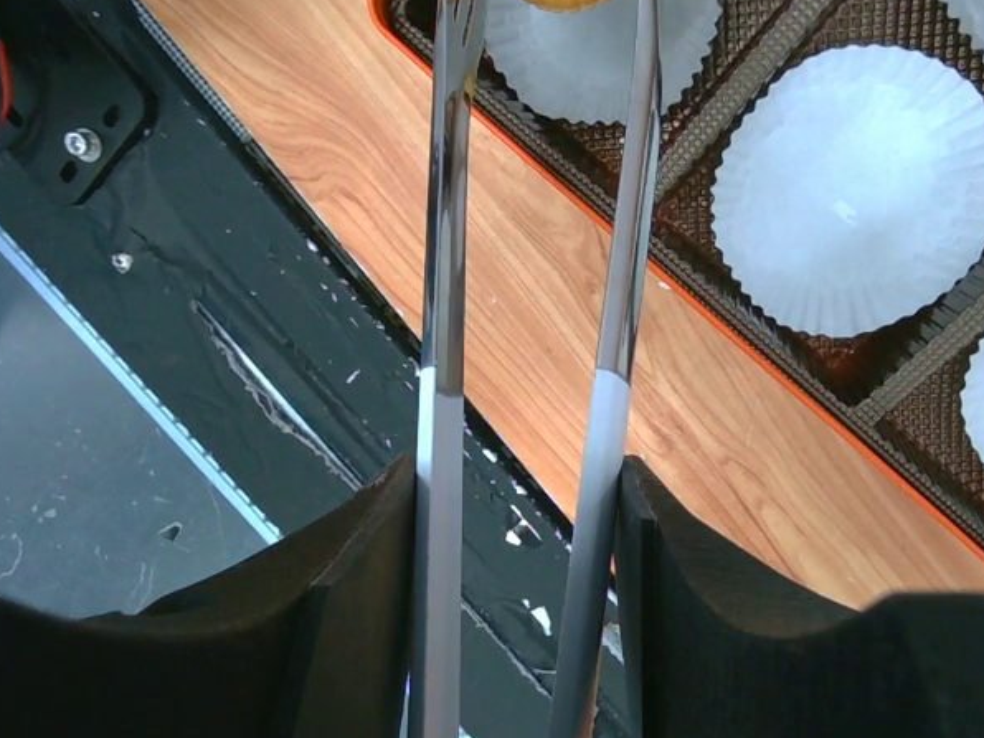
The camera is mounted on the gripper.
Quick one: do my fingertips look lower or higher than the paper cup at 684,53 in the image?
lower
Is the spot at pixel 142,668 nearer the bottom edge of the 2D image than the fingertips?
yes
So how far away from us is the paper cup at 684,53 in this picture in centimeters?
24.2 cm
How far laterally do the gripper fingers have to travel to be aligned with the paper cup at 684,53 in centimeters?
right by 5.1 cm
